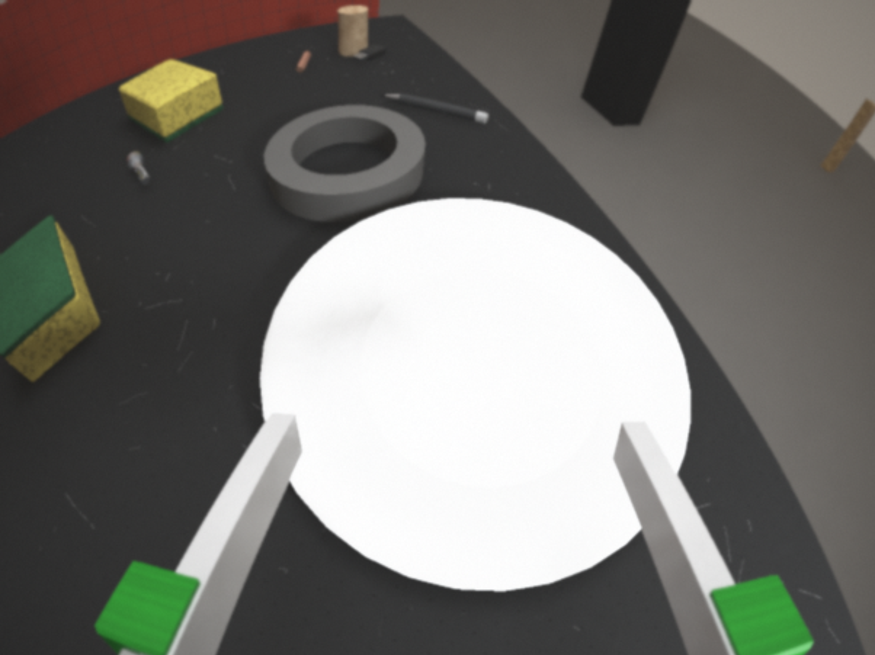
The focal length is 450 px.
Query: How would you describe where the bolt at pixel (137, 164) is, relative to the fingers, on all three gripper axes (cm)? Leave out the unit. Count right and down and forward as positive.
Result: -26.6, -10.5, 20.1
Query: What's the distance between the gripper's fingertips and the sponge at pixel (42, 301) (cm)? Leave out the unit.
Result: 25.3
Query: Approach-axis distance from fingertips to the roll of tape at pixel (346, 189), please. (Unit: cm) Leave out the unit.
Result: 16.3
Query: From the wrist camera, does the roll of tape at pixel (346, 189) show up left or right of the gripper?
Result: left
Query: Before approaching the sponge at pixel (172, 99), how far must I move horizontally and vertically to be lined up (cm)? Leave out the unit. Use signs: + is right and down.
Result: -24.9, -16.0
